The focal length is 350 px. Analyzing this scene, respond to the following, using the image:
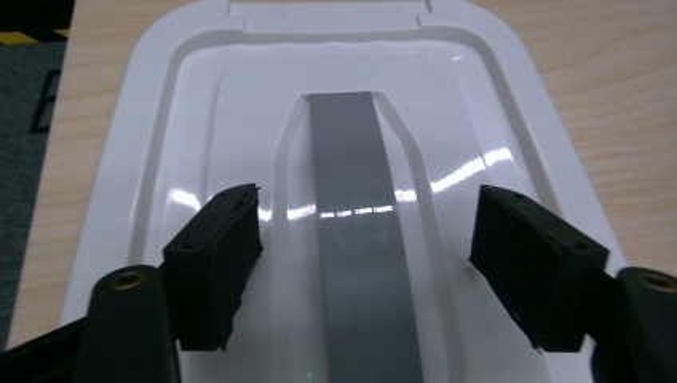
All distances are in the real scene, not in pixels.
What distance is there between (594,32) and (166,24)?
211mm

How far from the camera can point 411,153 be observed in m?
0.132

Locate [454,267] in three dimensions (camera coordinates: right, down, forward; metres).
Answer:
(0.040, 0.026, 0.119)

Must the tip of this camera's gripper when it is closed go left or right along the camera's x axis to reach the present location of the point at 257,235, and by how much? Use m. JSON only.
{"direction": "left", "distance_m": 0.031}

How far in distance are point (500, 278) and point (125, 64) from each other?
17.0 cm

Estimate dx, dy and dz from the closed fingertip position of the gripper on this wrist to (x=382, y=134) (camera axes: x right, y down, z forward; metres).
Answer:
(0.007, -0.029, 0.016)

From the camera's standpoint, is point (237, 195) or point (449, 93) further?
point (449, 93)

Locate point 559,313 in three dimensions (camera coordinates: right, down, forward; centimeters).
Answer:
(4.4, 2.4, 6.9)

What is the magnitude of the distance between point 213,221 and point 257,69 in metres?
0.091

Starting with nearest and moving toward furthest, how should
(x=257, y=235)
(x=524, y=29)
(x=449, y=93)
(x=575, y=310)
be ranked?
(x=575, y=310) < (x=257, y=235) < (x=449, y=93) < (x=524, y=29)

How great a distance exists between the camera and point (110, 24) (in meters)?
0.162

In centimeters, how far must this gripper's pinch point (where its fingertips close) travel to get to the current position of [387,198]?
0.8

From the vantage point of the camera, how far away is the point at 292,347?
0.351 feet

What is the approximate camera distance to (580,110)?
0.510 feet

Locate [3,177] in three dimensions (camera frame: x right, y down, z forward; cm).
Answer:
(-80.1, -3.3, 82.4)

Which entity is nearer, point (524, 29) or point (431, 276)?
point (431, 276)

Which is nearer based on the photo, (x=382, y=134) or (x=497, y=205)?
(x=497, y=205)

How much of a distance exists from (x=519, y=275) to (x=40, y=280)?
14.2 centimetres

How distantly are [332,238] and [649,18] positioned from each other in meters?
0.217

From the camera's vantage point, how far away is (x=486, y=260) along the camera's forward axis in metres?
0.091

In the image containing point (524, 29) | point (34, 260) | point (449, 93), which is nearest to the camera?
point (34, 260)

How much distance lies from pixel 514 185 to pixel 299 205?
0.082 meters

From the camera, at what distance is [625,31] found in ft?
0.596

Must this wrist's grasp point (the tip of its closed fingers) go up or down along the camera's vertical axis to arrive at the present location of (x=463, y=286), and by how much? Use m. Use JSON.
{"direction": "down", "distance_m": 0.024}

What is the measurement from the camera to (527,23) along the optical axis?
18.0cm

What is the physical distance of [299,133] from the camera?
0.445 ft

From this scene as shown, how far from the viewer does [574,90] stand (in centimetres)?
16.1
